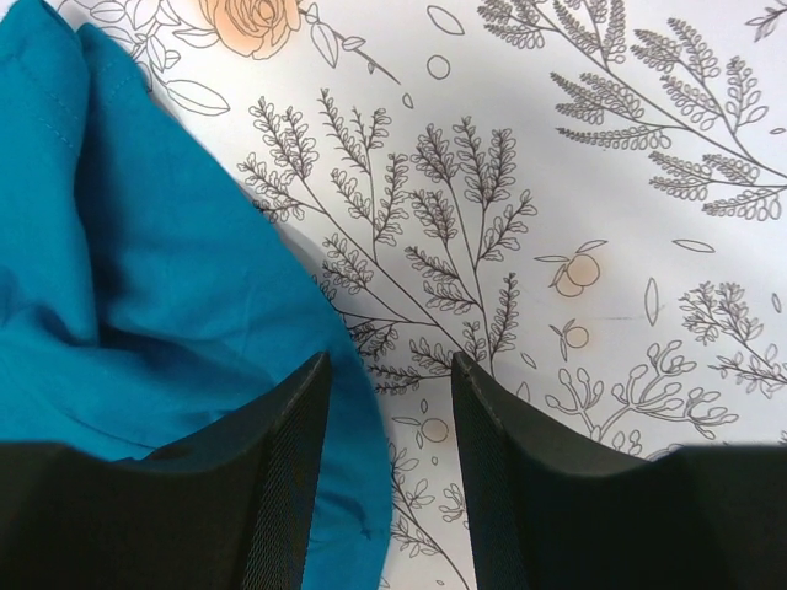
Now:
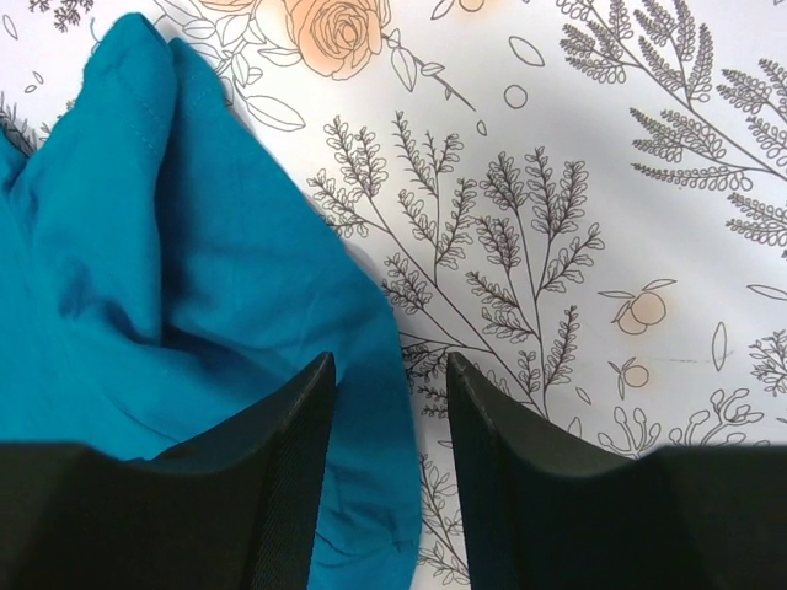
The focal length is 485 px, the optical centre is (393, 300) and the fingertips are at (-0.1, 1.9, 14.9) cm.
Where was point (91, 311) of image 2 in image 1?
[21, 317]
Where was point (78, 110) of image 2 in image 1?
out of view
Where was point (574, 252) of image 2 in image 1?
[509, 220]
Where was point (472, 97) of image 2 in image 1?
[396, 70]
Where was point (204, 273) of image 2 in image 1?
[138, 269]
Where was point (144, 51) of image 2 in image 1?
[47, 37]
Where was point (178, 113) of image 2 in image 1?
[95, 104]
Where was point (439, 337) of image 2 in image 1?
[384, 314]
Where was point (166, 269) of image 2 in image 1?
[96, 268]
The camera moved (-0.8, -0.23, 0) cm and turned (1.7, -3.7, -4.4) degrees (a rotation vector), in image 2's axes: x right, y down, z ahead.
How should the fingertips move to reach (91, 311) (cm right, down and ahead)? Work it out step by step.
In image 1: (21, 317)
Lens distortion: small, but the shift is too small to rely on once the turn is undone
Depth by eye ≈ 14.6 cm
Right of the camera = (x - centre x) × depth / focal length = (91 - 393) × 14.6 / 485 = -9.1 cm
Down from the camera = (y - centre y) × depth / focal length = (311 - 300) × 14.6 / 485 = 0.3 cm
Offset = (right, down, depth) - fingertips = (-9.1, 0.3, 14.6) - (-0.1, 1.9, 14.9) = (-9.0, -1.6, -0.3) cm
Is that point where the fingertips would close? no
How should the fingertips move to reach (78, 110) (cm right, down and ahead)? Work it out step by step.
In image 1: out of view, so can't triangulate
Depth by eye ≈ 14.3 cm
Right of the camera ≈ -9.5 cm
Down from the camera ≈ -5.7 cm
Offset = (right, down, depth) - fingertips = (-9.5, -5.7, 14.3) - (-0.1, 1.9, 14.9) = (-9.4, -7.6, -0.6) cm
Is that point where the fingertips would close? no
